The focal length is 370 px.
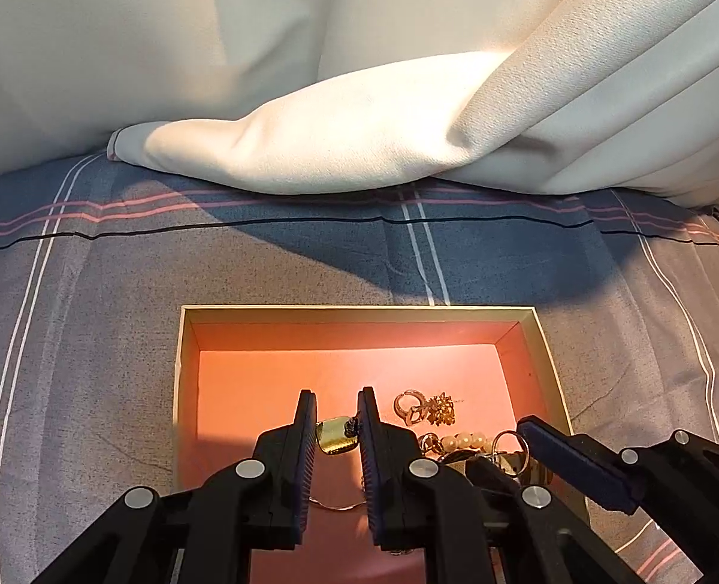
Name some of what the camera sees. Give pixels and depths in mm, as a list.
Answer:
- white curtain [339, 142]: 172 mm
- gold pendant [337, 436]: 116 mm
- grey-blue plaid sheet [39, 321]: 188 mm

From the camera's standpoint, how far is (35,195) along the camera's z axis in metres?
0.24

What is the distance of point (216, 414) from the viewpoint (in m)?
0.18

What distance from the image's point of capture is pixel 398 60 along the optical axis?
0.19m

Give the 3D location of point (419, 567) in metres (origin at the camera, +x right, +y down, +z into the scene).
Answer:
(0.034, 0.147, 0.156)

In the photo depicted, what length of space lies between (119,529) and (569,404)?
0.27m

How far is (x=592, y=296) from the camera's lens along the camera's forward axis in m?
0.28

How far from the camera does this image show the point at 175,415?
0.435 feet

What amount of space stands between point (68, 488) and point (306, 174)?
226mm

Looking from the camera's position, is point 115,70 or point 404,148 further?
point 115,70

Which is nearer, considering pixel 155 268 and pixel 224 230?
pixel 155 268

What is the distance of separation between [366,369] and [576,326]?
6.95 inches

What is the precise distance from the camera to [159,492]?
0.15 m

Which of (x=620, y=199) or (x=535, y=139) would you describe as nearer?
(x=535, y=139)

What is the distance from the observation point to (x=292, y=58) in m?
0.25

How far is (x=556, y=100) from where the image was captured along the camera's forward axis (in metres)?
0.11

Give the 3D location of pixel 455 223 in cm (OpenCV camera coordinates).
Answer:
(7.8, -5.6, 29.2)

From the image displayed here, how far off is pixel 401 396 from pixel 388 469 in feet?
0.44
